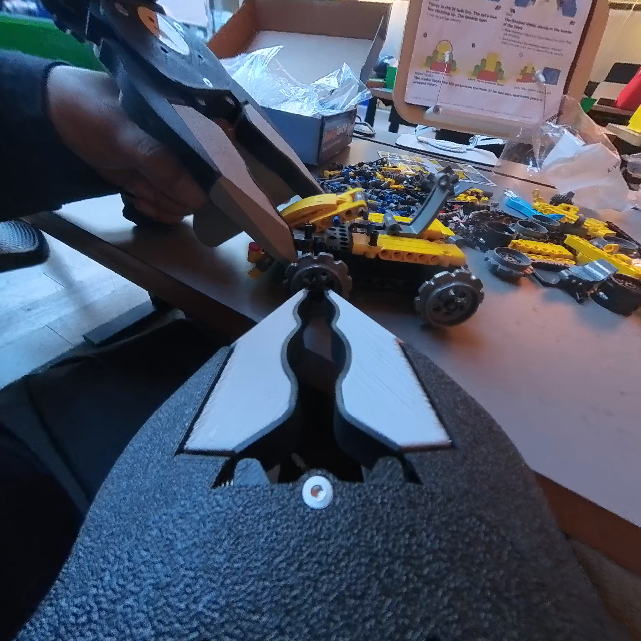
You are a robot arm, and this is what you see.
In this photo, does point (6, 194) lie less than 300mm from the point the shot was taken from?
(A) Yes
(B) No
A
In this photo, does point (87, 483) lie less than 65mm from the point the shot was taken from?
(A) No
(B) Yes
A
In this photo, does point (502, 193) lie less than 900mm from the point the shot was taken from?
(A) No
(B) Yes
B
In this photo, does point (563, 402) lie less than 360mm from the point the shot was taken from?
(A) Yes
(B) No
A
In this photo, does point (505, 359) lie less than 100mm from the point the shot was taken from?
(A) Yes
(B) No
B
In this photo, does point (291, 92) lie less than 210mm from the point the shot was taken from?
(A) Yes
(B) No
B
Is the separation between point (626, 288) and the camera under 500mm?
(A) No
(B) Yes
B
